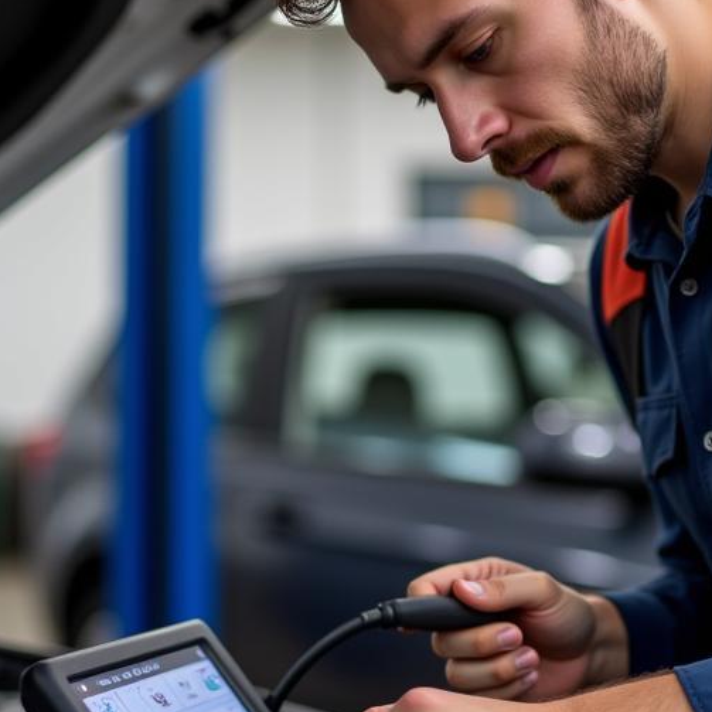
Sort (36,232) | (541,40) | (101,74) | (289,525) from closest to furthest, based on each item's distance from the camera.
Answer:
(541,40), (101,74), (289,525), (36,232)

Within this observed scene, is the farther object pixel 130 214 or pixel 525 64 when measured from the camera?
pixel 130 214

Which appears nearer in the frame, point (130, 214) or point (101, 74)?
point (101, 74)

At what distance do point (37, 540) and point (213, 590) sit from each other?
1.45 meters

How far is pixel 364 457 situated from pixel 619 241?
6.99ft

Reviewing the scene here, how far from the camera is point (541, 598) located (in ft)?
4.64

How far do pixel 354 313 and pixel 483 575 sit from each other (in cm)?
255

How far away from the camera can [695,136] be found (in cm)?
140

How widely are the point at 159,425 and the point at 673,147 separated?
2391 mm

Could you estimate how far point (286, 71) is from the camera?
474 inches

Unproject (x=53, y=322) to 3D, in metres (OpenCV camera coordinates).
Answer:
(-2.34, -0.26, 11.75)

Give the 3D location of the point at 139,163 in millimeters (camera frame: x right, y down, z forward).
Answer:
(-533, -472, 3767)

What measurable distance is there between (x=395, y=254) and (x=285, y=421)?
0.51 meters

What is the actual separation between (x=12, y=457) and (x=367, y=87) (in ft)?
13.1

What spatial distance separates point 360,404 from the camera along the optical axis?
4037 millimetres

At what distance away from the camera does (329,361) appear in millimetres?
4033

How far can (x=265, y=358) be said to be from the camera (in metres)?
3.98

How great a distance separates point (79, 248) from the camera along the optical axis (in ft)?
38.4

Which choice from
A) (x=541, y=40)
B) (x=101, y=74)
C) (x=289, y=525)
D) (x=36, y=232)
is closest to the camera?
(x=541, y=40)

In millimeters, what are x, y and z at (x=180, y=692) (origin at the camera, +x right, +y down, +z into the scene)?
(-140, 269, 1198)

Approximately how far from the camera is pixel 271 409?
3910mm

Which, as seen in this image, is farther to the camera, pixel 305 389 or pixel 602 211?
pixel 305 389

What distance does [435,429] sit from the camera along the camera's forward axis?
3.90 meters
